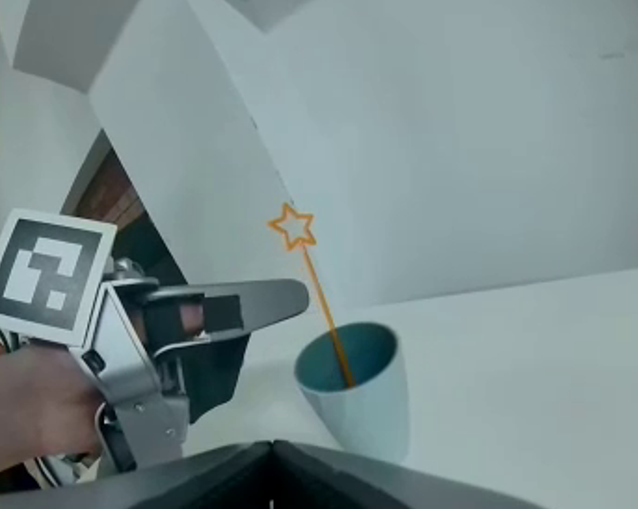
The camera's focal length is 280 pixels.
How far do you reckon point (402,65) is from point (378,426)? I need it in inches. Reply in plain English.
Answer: Just about 17.8in.
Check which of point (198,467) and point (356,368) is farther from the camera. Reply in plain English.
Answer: Looks like point (356,368).
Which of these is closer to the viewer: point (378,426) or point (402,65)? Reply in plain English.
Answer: point (378,426)
